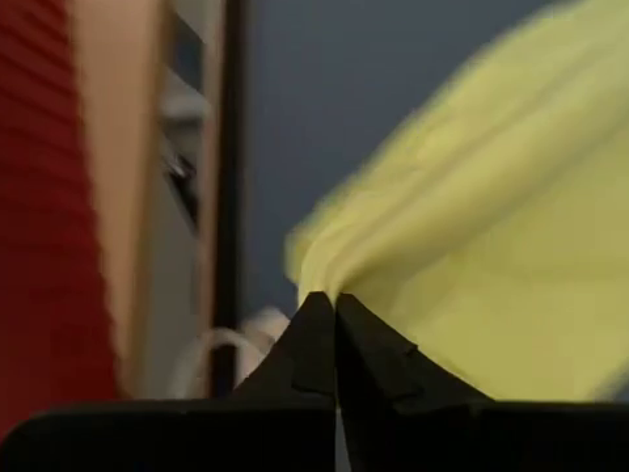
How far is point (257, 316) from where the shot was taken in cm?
35.8

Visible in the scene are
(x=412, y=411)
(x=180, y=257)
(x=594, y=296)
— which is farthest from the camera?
(x=180, y=257)

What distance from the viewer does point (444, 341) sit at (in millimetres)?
294

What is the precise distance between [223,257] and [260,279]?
3.9 cm

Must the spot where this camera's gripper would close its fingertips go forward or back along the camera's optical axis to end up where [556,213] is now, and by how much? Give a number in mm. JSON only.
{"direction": "forward", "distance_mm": 174}

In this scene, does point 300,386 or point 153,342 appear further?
point 153,342

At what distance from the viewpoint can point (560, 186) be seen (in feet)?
0.93

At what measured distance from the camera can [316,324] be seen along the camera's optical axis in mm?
84

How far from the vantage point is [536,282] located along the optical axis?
0.28 metres

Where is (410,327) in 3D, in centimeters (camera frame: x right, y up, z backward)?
(6.8, -6.5, -30.2)

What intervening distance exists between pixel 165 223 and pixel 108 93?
139 mm

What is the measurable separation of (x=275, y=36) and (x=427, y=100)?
15.9 cm

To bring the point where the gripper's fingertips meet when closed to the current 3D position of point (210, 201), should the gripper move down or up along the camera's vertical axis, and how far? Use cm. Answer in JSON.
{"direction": "up", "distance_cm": 5.1}

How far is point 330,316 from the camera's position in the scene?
9.0 cm

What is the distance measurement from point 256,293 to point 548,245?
0.22 metres

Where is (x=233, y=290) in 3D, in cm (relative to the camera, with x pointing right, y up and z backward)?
(-7.0, -4.7, -36.8)

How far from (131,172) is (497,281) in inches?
12.50

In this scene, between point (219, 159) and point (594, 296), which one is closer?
point (594, 296)

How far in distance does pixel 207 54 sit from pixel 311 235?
0.683 ft

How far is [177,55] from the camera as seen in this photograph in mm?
422

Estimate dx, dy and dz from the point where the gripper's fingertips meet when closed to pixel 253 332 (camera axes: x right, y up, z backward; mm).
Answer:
(-58, -59, -239)

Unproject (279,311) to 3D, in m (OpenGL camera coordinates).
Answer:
(-0.029, -0.063, -0.353)

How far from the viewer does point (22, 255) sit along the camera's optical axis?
0.32 metres

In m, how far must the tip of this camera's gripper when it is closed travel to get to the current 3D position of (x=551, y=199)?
0.23

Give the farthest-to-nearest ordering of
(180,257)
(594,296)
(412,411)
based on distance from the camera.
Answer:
(180,257), (594,296), (412,411)

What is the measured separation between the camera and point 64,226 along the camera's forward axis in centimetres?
35.1
